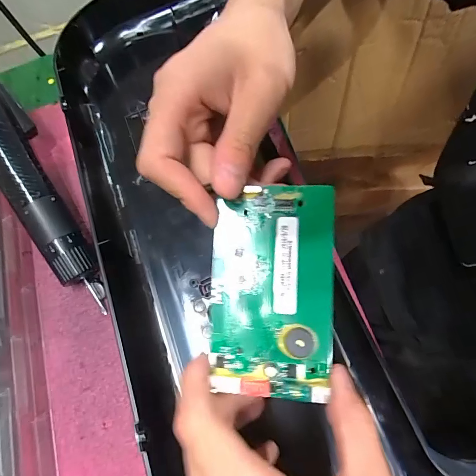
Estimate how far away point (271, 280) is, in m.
0.168
